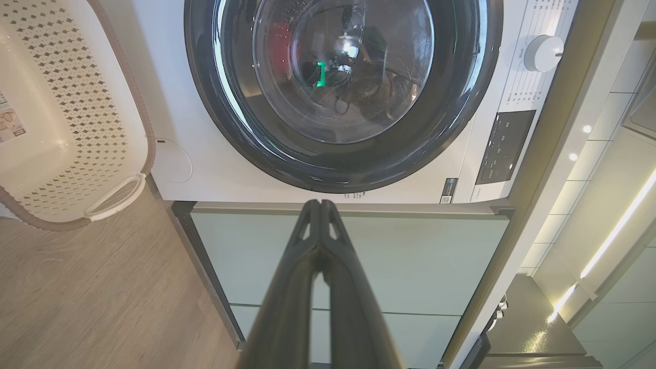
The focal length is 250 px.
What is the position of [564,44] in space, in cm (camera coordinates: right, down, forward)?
(38.1, -21.4, 38.5)

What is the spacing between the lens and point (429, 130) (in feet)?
1.461

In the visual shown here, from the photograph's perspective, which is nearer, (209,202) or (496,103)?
(496,103)

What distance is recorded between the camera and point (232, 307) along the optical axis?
34.14 inches

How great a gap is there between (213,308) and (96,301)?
532mm

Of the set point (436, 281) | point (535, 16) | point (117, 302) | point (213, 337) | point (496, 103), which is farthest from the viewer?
point (213, 337)

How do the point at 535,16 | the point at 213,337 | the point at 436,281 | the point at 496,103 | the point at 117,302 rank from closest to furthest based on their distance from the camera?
the point at 535,16 → the point at 496,103 → the point at 117,302 → the point at 436,281 → the point at 213,337

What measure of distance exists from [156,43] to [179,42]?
46 millimetres

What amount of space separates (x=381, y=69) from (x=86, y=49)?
0.457 meters

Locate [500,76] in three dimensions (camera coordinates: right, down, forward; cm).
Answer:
(27.9, -16.3, 39.8)

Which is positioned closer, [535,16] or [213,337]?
[535,16]

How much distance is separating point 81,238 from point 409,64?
2.185ft

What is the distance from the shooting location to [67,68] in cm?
36.8

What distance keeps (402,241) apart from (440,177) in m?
0.196

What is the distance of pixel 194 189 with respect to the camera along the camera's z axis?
1.932 feet

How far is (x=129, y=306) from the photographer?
55.3 cm

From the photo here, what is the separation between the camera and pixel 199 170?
22.02 inches

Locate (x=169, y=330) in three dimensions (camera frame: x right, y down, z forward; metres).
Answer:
(-0.443, 0.435, 0.691)

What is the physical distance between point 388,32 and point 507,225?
50.2 centimetres

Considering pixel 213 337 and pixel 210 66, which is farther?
pixel 213 337

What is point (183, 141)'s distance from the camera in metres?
0.524

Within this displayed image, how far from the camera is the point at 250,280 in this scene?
2.519ft

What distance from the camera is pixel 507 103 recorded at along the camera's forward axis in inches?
16.89
